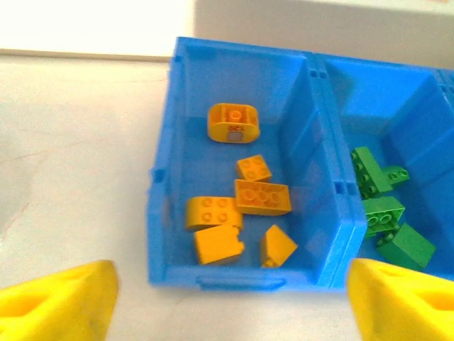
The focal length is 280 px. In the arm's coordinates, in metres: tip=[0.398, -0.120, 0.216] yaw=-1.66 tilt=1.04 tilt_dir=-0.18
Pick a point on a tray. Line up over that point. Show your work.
Tray: at (241, 283)
Where the gripper would land: (199, 325)
Gap right in the image ≈ 0.032 m
Gap up in the image ≈ 0.028 m
Image right, in the arm's axes = (cos(yaw), sin(yaw)) = (cos(-1.66), sin(-1.66)) = (-0.089, -0.996)
Image up, in the arm's axes = (-sin(yaw), cos(yaw)) = (0.996, -0.089)
Move = gap right × image right + gap up × image up = 0.032 × (-0.089, -0.996) + 0.028 × (0.996, -0.089) = (0.025, -0.034) m
New position = tip + move = (0.398, -0.120) + (0.025, -0.034) = (0.423, -0.154) m
Distance to move = √(0.025² + (-0.034)²) = 0.042 m
Lined up already (within 0.02 m)? 0.042 ≥ 0.02, so no
